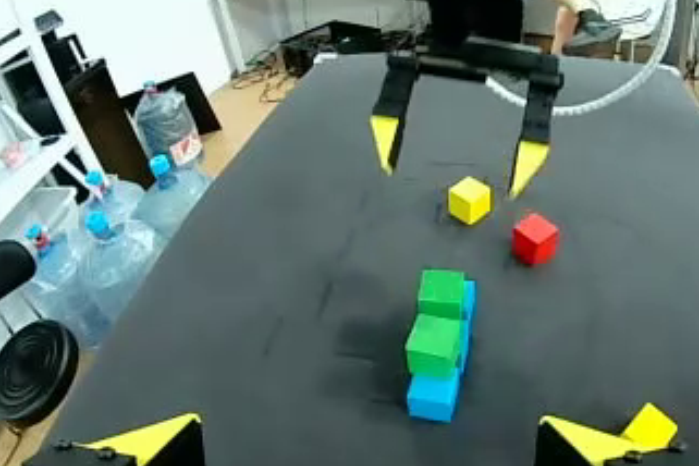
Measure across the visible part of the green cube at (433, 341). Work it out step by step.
Actual size ≈ 4.1 cm
Opposite edges: (427, 376), (439, 316)
Apparent size = √((439 - 427)² + (376 - 316)²) = 61 px
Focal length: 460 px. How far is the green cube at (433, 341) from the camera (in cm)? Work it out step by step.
Distance from the camera = focal length · actual size / apparent size = 460 · 4.1 / 61 = 30.9 cm
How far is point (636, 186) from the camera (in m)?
0.452
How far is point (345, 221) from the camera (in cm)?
48.2
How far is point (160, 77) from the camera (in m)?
2.341
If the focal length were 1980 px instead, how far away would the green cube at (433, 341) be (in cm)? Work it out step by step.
Distance from the camera = focal length · actual size / apparent size = 1980 · 4.1 / 61 = 133.1 cm
